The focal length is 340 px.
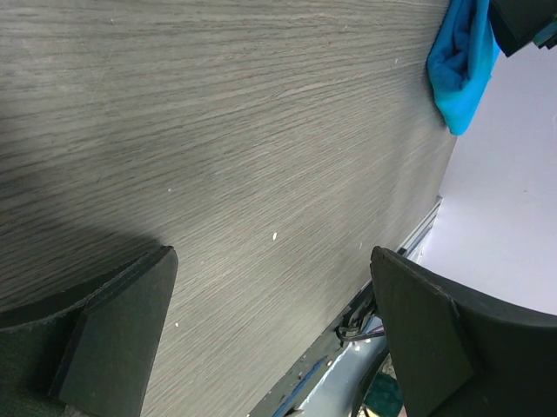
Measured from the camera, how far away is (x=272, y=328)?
279 mm

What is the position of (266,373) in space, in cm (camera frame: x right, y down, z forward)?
(-1.1, 14.8, 30.6)

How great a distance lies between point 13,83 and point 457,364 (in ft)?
0.43

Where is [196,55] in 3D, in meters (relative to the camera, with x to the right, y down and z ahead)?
(-0.031, -0.058, 0.127)

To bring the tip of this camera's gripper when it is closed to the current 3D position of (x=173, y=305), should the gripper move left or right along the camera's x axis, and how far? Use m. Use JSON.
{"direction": "left", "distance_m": 0.050}

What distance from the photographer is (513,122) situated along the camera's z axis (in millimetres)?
580

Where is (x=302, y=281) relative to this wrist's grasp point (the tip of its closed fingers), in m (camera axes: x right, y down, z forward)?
(0.023, 0.042, 0.140)

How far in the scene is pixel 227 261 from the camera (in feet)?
0.63

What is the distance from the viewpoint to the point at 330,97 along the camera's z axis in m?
0.21

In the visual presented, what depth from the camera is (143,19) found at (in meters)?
0.11

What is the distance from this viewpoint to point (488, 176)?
64.2cm

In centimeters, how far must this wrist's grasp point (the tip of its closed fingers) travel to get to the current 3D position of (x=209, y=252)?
4.3

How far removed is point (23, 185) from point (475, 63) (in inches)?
13.88

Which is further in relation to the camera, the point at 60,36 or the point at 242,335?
the point at 242,335

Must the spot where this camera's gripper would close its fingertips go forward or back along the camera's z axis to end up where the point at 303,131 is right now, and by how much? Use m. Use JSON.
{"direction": "forward", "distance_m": 0.054}

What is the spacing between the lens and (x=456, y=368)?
79 millimetres

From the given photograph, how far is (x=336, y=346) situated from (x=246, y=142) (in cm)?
37.3

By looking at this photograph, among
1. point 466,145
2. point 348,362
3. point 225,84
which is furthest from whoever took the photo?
point 466,145

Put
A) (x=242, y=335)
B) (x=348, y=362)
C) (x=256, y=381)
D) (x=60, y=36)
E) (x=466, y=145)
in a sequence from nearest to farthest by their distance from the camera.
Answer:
(x=60, y=36) → (x=242, y=335) → (x=256, y=381) → (x=348, y=362) → (x=466, y=145)

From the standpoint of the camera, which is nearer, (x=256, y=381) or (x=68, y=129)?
(x=68, y=129)

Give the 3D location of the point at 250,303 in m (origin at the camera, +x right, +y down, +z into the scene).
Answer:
(-0.020, 0.064, 0.233)

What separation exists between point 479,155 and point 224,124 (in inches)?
24.82

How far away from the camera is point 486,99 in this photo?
0.59m

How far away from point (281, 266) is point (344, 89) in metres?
0.13

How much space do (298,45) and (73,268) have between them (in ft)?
0.47

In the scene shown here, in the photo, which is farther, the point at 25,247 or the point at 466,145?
the point at 466,145

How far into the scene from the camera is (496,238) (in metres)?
0.68
